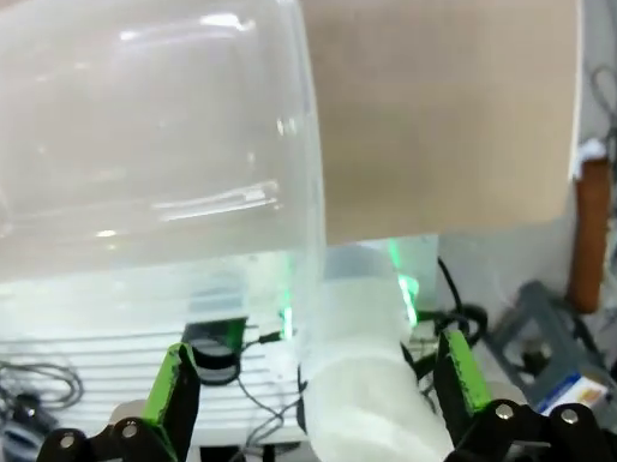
Report the point-to-point distance between the spot at (377, 18) and the spot at (127, 451). Report lengths in metres.
Answer: 0.301
How far is the spot at (377, 18) from where the picture was taken (metres)?
Answer: 0.287
need distance the spot at (402, 381) to the spot at (280, 407)
Report lengths in metres.
Answer: 0.379
what is distance of the spot at (366, 17) to the camera
Report lengths in metres.
Answer: 0.286
Compare the depth of the spot at (280, 407) and the spot at (551, 277); which is closer to the camera?
Answer: spot at (280, 407)
